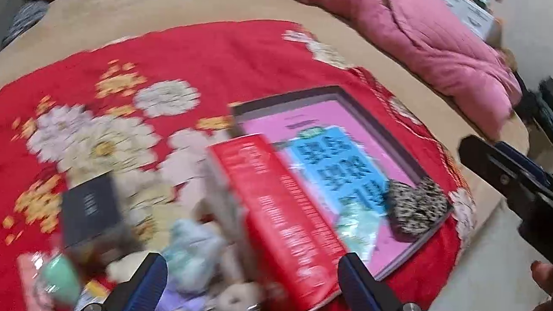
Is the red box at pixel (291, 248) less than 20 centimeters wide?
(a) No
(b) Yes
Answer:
(b) Yes
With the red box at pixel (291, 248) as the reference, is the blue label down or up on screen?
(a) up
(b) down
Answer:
(a) up
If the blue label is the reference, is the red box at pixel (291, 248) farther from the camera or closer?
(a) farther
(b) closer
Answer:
(b) closer
